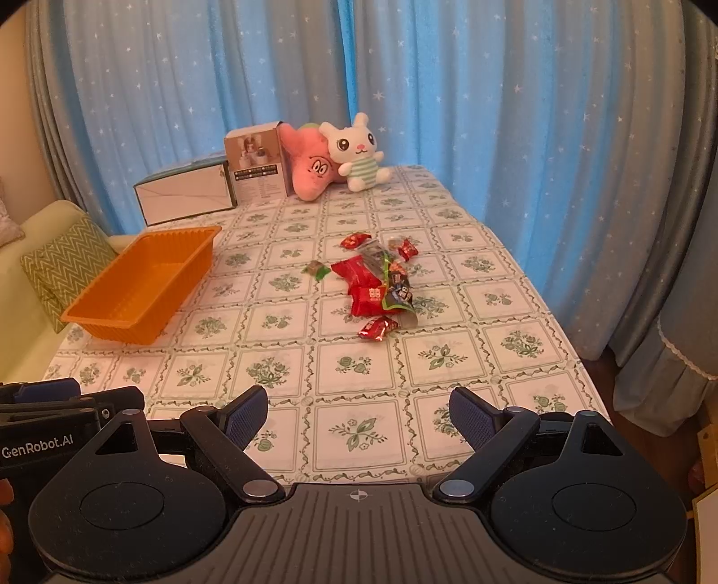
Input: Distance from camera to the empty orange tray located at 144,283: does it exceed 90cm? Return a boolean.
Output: false
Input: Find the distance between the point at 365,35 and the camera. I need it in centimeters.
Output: 67.0
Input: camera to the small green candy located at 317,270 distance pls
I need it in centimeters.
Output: 50.5
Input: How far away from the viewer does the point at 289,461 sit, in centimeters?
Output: 28.8
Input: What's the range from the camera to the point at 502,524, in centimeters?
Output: 4.5
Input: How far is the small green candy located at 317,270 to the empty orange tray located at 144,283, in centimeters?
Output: 35.4
